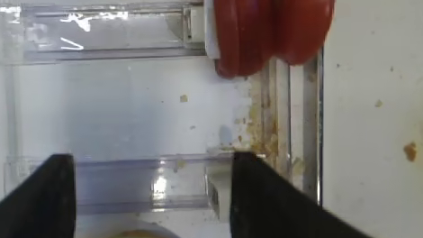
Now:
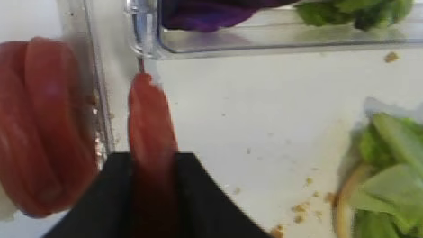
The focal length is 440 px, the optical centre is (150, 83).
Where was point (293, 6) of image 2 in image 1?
out of view
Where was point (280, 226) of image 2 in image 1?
[414, 144]
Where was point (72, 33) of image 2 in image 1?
out of view
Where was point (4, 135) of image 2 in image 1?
out of view
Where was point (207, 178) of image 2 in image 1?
on the gripper
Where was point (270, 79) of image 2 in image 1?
[417, 8]
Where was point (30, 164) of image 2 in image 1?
[249, 14]
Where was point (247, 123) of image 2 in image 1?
[394, 44]
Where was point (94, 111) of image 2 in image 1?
hidden
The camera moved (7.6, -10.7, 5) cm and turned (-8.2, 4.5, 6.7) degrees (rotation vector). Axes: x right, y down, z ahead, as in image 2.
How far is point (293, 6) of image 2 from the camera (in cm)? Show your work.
In image 1: out of view, so can't triangulate
Depth by eye ~ 22.7 cm
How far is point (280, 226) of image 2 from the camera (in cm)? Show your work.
In image 1: (414, 144)
Lens distortion: small
Without the rotation = (414, 144) rotated by (8.2, -4.5, -6.7) degrees = (369, 52)
Disparity in y = 52 - 226 = -174 px
Pixels from centre = 52 - 83 = -31 px
Depth = (focal length * move down - pixels from centre * move ahead) / disparity = (440 * (-10.7) - (-31) * 5) / (-174) = (-4708 - (-155)) / (-174) = -4553 / (-174) = 26.2 cm
